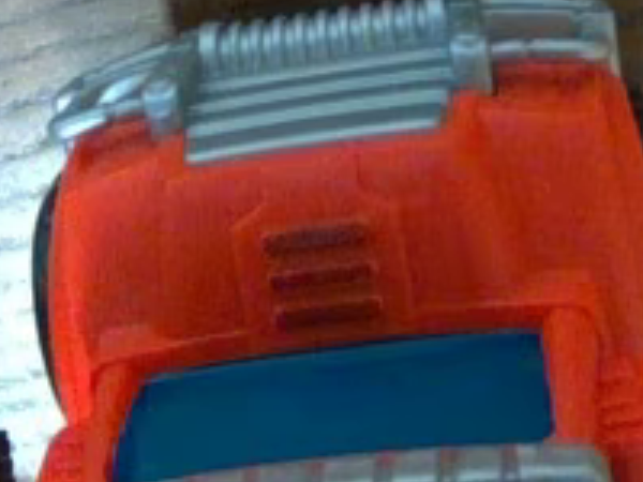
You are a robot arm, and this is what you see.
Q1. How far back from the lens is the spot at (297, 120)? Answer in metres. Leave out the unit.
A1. 0.087

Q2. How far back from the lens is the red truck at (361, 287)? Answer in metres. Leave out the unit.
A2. 0.084

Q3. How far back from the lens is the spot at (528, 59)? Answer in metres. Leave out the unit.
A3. 0.090

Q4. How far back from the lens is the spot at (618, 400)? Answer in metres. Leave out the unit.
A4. 0.080

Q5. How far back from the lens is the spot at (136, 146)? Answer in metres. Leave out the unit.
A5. 0.091

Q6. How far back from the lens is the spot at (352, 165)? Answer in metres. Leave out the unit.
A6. 0.084

